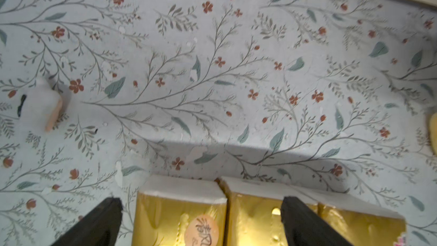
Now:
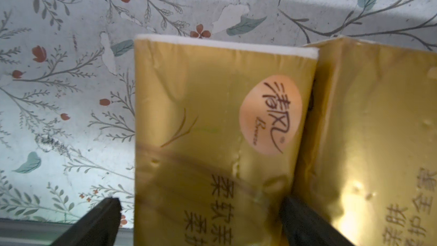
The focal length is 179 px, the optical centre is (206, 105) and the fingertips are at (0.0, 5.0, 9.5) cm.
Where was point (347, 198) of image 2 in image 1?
out of view
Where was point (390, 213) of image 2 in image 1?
out of view
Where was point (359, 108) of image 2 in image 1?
[242, 230]
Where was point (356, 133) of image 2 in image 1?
[241, 244]
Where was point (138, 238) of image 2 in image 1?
out of view
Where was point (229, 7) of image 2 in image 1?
[195, 147]
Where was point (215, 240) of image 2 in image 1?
out of view
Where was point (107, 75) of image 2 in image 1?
[116, 188]
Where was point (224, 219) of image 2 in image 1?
out of view
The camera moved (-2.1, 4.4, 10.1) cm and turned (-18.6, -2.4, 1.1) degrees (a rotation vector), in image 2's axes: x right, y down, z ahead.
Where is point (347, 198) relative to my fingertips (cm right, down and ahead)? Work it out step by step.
Same point in image 1: out of view, so can't triangulate
Depth by eye ≈ 7.9 cm
Right of the camera ≈ 6.3 cm
Down from the camera ≈ 3.9 cm
From the fingertips = (right, down, depth) - fingertips = (6.3, 3.9, 7.9) - (0.0, 5.0, 9.5) = (6.3, -1.1, -1.6) cm
Between the fingers? no
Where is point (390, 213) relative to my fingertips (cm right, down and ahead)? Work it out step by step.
Same point in image 1: out of view, so can't triangulate
Depth by eye ≈ 7.9 cm
Right of the camera ≈ 8.2 cm
Down from the camera ≈ 4.5 cm
From the fingertips = (right, down, depth) - fingertips = (8.2, 4.5, 7.9) - (0.0, 5.0, 9.5) = (8.2, -0.5, -1.6) cm
Between the fingers? no
